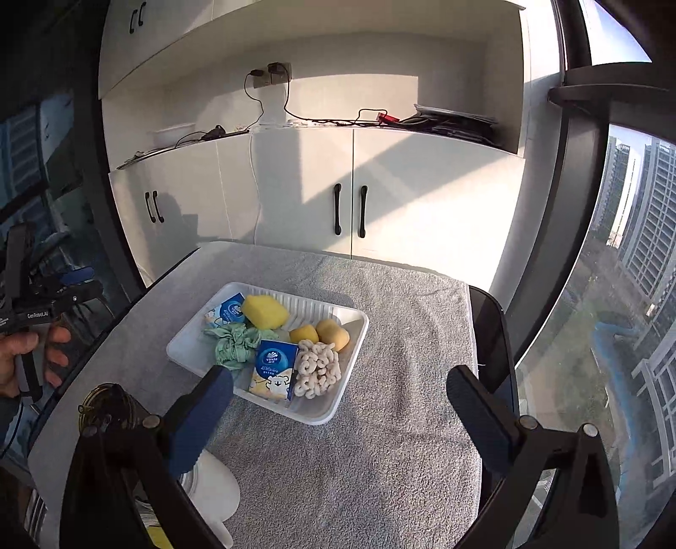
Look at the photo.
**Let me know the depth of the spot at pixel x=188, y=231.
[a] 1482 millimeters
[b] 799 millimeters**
b

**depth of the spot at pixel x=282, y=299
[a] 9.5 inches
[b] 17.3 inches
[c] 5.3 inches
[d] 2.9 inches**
b

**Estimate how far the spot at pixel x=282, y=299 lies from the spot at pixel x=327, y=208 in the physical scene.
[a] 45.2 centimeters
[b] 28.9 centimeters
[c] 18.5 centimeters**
b

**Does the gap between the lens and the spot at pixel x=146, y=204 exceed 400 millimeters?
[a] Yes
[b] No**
a

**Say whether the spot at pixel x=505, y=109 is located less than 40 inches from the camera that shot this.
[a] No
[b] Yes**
b

